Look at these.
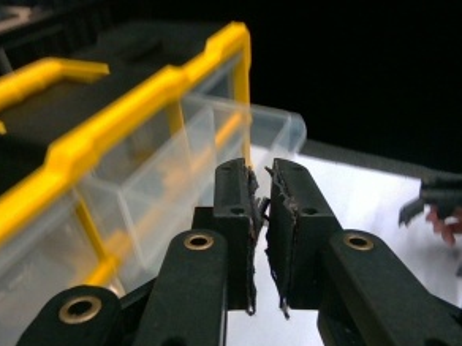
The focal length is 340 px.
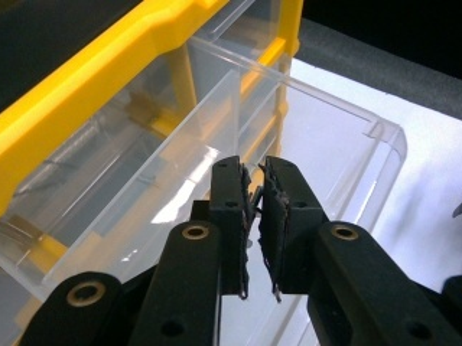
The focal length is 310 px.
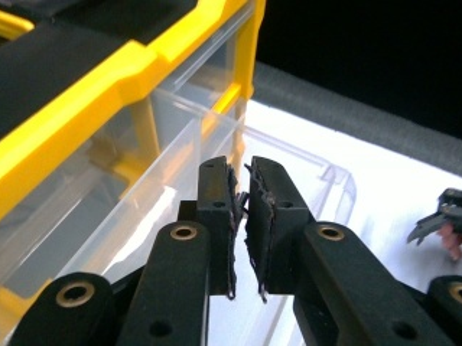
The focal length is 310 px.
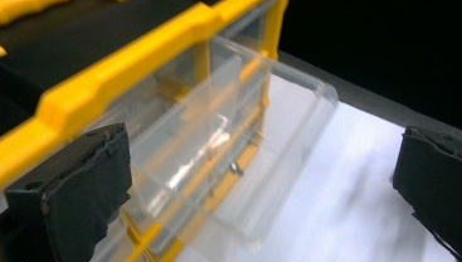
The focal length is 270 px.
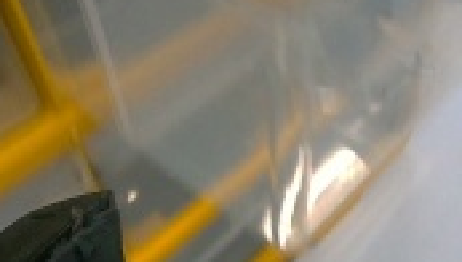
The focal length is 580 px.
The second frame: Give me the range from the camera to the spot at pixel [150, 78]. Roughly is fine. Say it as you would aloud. Nineteen centimetres.
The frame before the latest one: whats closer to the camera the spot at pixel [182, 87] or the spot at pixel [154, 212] The spot at pixel [154, 212].
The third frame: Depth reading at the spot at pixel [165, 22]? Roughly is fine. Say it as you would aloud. Seventeen centimetres.
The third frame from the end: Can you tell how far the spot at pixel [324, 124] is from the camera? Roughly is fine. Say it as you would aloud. One hundred thirty-eight centimetres.
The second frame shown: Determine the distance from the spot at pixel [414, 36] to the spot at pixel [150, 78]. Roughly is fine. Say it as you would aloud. One hundred thirty-eight centimetres.
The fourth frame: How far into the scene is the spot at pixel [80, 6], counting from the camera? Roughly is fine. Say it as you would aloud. Twenty-two centimetres.
